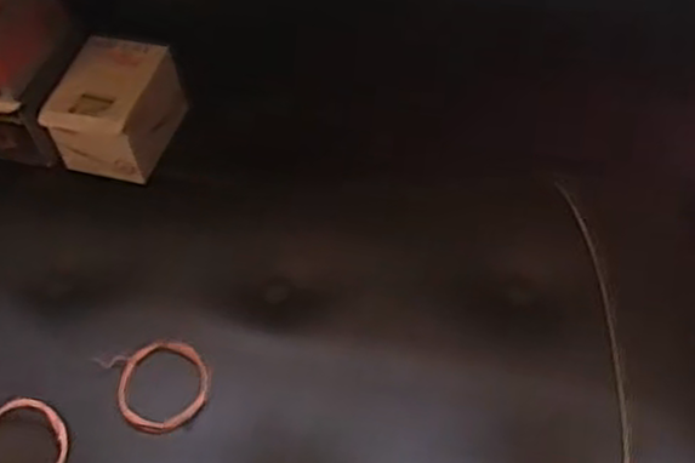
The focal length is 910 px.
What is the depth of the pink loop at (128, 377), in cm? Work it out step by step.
Edges: (116, 386), (211, 386)
Actual span ≈ 5.7 cm
Span in the image = 211 − 116 = 95 px
Distance from the camera = focal length × actual span / span in the image = 910 × 5.7 / 95 = 54.6 cm
